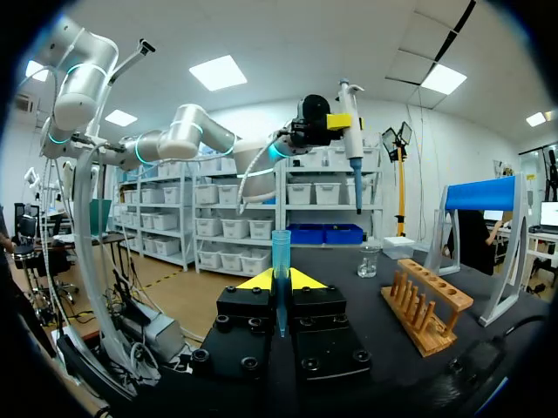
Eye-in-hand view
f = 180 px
In this image, the depth of the spot at pixel x=212, y=317 is roughly 1.27m.
Between the spot at pixel x=280, y=219 and the pipette @ x=351, y=112, the object deeper in the scene is the spot at pixel x=280, y=219.
The spot at pixel x=320, y=157 has a depth from the camera of 2.06m.
